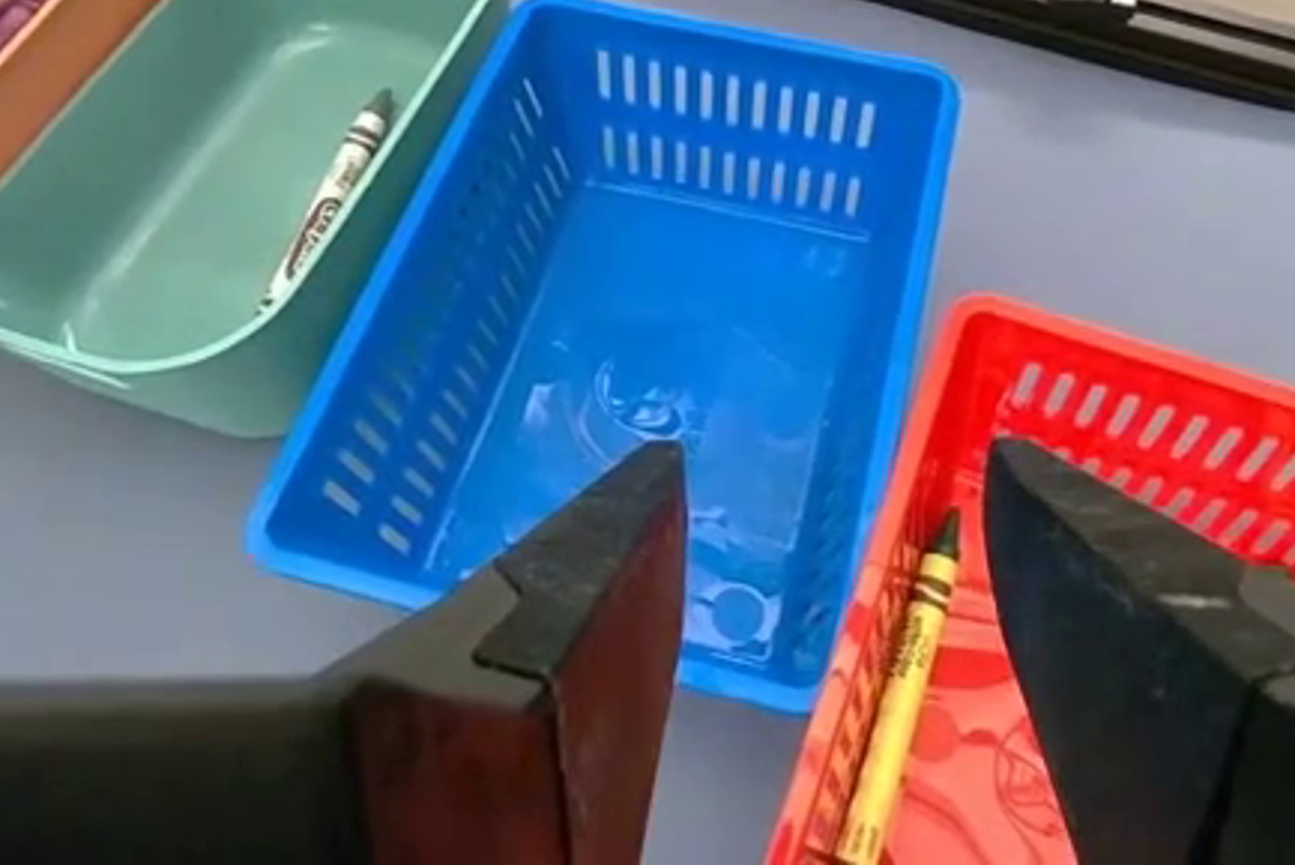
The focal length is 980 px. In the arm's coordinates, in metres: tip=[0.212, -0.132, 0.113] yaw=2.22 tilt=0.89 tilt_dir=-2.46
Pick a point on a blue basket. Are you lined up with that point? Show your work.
Blue basket: at (653, 276)
Spot straight below the gripper: (828, 630)
Gap right in the image ≈ -0.044 m
Gap up in the image ≈ 0.107 m
Image right, in the arm's axes = (cos(yaw), sin(yaw)) = (cos(2.22), sin(2.22)) = (-0.605, 0.797)
Image up, in the arm's axes = (-sin(yaw), cos(yaw)) = (-0.797, -0.605)
Move = gap right * image right + gap up * image up = -0.044 * (-0.605, 0.797) + 0.107 * (-0.797, -0.605) = (-0.059, -0.100) m
Target = tip + move = (0.212, -0.132) + (-0.059, -0.100) = (0.153, -0.232) m
Distance to move = sqrt((-0.059)^2 + (-0.100)^2) = 0.116 m
Lined up (within 0.02 m)? 0.116 >= 0.02, so no
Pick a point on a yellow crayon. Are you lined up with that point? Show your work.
Yellow crayon: at (880, 779)
Spot straight below the gripper: (828, 630)
Gap right in the image ≈ 0.012 m
Gap up in the image ≈ -0.019 m
Image right, in the arm's axes = (cos(yaw), sin(yaw)) = (cos(2.22), sin(2.22)) = (-0.605, 0.797)
Image up, in the arm's axes = (-sin(yaw), cos(yaw)) = (-0.797, -0.605)
Move = gap right * image right + gap up * image up = 0.012 * (-0.605, 0.797) + (-0.019) * (-0.797, -0.605) = (0.008, 0.021) m
Target = tip + move = (0.212, -0.132) + (0.008, 0.021) = (0.220, -0.111) m
Distance to move = sqrt(0.008^2 + 0.021^2) = 0.022 m
Lined up (within 0.02 m)? 0.022 >= 0.02, so no
